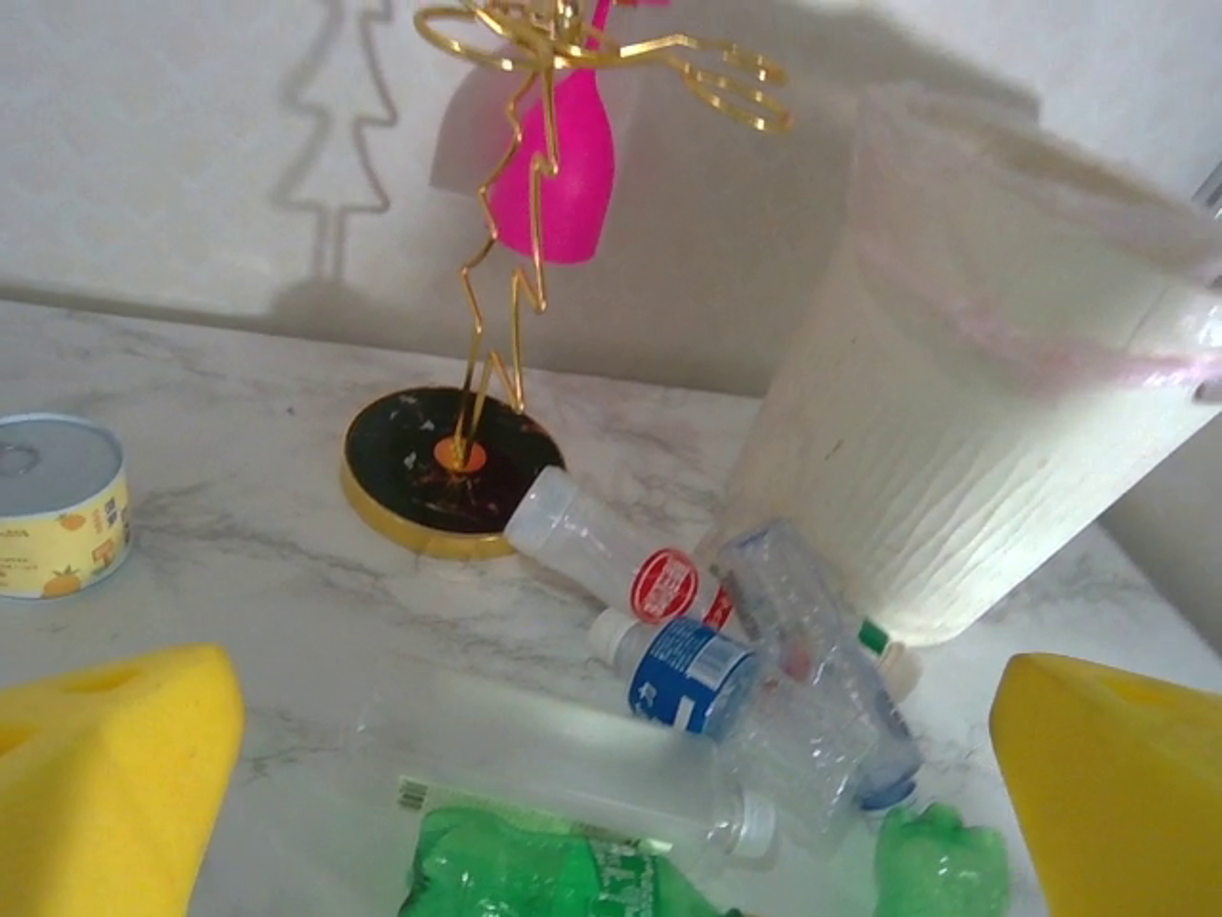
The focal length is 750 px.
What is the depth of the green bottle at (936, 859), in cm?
34.7
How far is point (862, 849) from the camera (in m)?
0.41
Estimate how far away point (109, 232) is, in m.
0.53
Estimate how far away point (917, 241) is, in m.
0.40
